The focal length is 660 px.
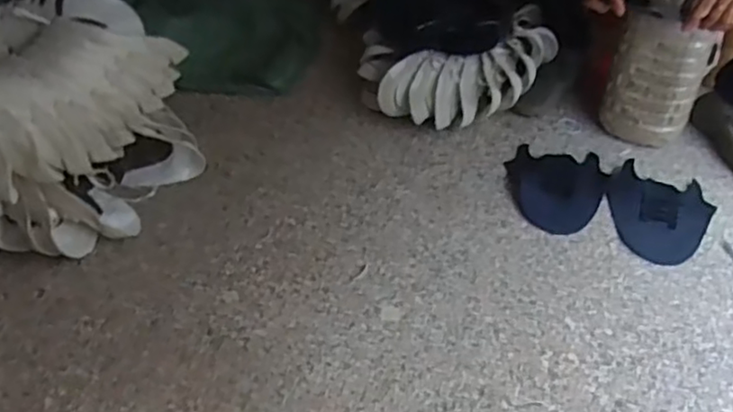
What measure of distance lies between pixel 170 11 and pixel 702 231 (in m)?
1.392

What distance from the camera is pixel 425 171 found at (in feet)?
4.351

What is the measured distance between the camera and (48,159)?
1.087m

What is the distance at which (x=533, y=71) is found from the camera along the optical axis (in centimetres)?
143.9

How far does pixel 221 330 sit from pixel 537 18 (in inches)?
39.85

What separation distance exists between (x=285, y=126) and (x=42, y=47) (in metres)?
0.472

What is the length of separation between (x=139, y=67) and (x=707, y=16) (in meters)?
0.986

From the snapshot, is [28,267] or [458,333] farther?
[28,267]

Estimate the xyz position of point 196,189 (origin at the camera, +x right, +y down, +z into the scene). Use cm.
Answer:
(-31.8, -3.1, 127.3)

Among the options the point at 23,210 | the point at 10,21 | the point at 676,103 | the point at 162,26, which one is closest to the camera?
the point at 23,210

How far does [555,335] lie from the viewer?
3.337 feet

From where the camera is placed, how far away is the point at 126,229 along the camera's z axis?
116.7 cm

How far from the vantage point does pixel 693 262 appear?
1150mm

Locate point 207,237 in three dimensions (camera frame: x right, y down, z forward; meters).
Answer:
(-0.274, 0.054, 1.174)

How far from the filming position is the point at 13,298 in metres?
1.075

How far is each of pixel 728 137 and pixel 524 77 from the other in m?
0.460

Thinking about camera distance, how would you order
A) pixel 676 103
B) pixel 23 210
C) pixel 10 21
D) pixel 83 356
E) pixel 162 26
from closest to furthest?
pixel 83 356
pixel 23 210
pixel 10 21
pixel 676 103
pixel 162 26

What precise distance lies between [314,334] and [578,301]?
0.436 metres

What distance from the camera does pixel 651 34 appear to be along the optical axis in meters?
1.284

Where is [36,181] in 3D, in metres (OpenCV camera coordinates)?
(-0.515, -0.039, 1.080)

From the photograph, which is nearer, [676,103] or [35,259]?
[35,259]

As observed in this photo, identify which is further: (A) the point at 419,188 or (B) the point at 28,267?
(A) the point at 419,188

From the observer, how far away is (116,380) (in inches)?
37.60
